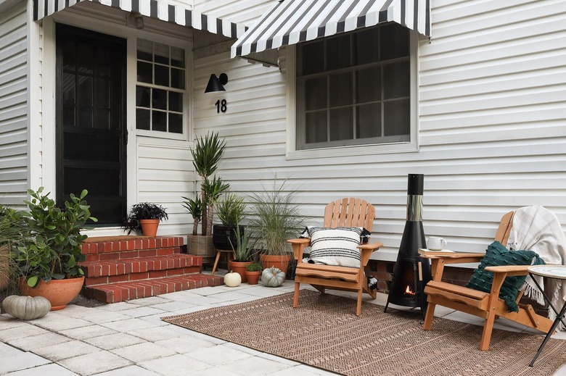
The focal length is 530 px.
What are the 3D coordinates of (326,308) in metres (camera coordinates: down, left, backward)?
(1.11, -0.40, -4.88)

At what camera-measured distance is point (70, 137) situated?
6277mm

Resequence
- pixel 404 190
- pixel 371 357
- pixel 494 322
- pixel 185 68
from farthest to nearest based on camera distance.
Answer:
1. pixel 185 68
2. pixel 404 190
3. pixel 494 322
4. pixel 371 357

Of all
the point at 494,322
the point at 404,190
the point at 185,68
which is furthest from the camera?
the point at 185,68

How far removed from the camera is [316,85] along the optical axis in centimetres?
632

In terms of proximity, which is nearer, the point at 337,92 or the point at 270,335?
the point at 270,335

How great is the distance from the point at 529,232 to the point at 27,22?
5562 millimetres

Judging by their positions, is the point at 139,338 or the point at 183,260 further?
the point at 183,260

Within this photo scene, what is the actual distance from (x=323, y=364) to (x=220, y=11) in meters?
5.35

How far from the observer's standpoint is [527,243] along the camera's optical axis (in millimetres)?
4344

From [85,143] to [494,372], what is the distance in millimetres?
5138

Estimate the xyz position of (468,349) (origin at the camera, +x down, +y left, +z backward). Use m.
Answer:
(1.12, -1.28, -3.68)

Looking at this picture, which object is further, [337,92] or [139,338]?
[337,92]

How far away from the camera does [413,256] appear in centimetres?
460

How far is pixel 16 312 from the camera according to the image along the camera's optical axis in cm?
431

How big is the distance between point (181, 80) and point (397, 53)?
10.8 feet

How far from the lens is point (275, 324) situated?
14.0 ft

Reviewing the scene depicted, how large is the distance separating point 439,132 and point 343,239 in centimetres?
139

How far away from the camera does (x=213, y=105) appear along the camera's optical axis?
7.29m

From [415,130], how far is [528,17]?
140 centimetres

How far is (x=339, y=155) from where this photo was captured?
587cm

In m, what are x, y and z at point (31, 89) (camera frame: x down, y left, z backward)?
(-1.09, 2.78, -5.89)

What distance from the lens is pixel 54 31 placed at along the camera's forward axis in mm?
6145
